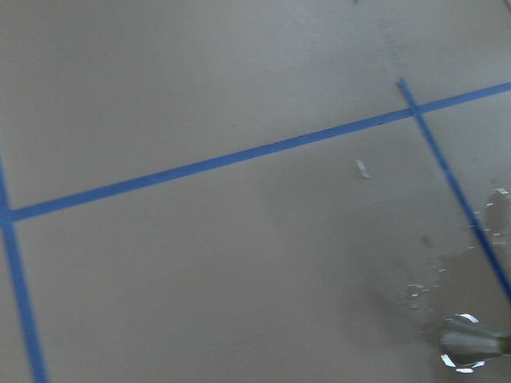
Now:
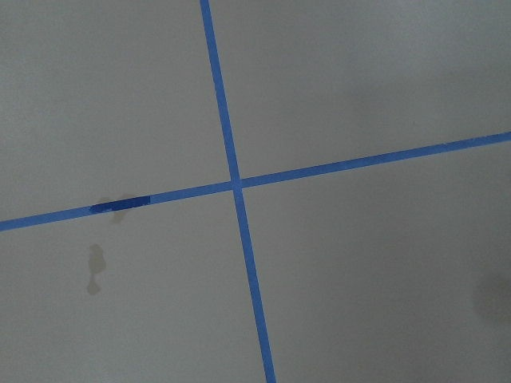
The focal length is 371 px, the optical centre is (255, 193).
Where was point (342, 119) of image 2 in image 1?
[149, 126]
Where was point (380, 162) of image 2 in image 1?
[200, 171]
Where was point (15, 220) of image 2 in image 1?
out of view
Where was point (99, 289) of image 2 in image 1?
out of view
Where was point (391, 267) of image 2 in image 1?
[228, 299]
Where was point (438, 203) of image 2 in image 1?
[277, 211]
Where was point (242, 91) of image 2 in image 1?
[16, 102]
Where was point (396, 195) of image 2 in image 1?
[224, 207]
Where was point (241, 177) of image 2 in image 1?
[12, 207]
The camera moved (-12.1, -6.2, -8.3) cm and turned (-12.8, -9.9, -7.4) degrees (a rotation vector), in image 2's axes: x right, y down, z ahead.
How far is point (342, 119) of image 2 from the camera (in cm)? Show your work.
In image 1: (149, 126)
Lens distortion: small
With the camera's turn undone = (149, 126) rotated by (12.8, 9.9, 7.4) degrees = (226, 29)
Parallax in x = 226 - 342 = -116 px
Pixels from centre = 226 - 255 = -29 px
Depth = (focal length * move right - pixels from centre * move ahead) / parallax = (371 * (-12.1) - (-29) * (-8.3)) / (-116) = (-4489.1 - 240.7) / (-116) = -4729.8 / (-116) = 40.8 cm
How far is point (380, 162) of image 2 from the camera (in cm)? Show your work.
In image 1: (200, 171)
Lens distortion: small
With the camera's turn undone = (200, 171) rotated by (12.8, 9.9, 7.4) degrees = (273, 83)
Parallax in x = 273 - 380 = -107 px
Pixels from centre = 273 - 255 = 18 px
Depth = (focal length * move right - pixels from centre * move ahead) / parallax = (371 * (-12.1) - 18 * (-8.3)) / (-107) = (-4489.1 - (-149.4)) / (-107) = -4339.7 / (-107) = 40.6 cm
